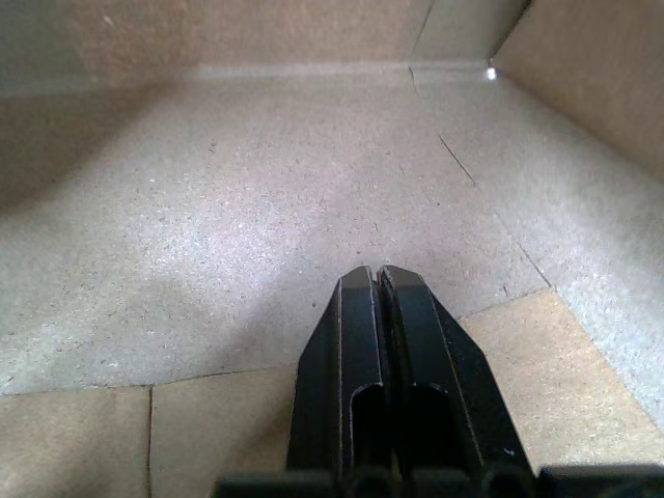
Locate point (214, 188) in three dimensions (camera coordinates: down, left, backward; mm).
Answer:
(-18, 33, -122)

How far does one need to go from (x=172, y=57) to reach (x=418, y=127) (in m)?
0.092

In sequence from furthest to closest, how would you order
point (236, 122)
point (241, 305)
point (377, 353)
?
point (236, 122) → point (241, 305) → point (377, 353)

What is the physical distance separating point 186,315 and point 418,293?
5.4cm

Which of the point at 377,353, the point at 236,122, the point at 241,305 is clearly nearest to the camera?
the point at 377,353

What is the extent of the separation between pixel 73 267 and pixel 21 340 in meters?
0.020

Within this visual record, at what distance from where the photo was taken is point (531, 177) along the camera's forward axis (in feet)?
0.476

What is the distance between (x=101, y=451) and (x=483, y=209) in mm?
121

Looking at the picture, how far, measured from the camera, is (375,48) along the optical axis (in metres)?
0.168

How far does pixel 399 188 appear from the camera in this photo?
0.134 meters

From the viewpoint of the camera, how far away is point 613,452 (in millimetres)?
87

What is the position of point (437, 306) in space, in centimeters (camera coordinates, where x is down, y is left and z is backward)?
(1.1, -2.1, -7.7)

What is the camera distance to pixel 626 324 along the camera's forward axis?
0.112m

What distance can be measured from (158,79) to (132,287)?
0.080 meters

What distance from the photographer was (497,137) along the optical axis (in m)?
0.156

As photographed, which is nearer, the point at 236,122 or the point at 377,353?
the point at 377,353

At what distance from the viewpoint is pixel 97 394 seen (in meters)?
0.084

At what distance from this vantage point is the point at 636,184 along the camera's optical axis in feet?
0.497

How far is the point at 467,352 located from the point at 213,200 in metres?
0.082

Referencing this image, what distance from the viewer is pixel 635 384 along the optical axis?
10.0 cm

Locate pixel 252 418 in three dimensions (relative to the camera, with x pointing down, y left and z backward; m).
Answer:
(0.036, 0.016, -0.086)

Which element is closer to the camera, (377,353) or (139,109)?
(377,353)

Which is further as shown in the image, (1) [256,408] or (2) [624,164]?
(2) [624,164]
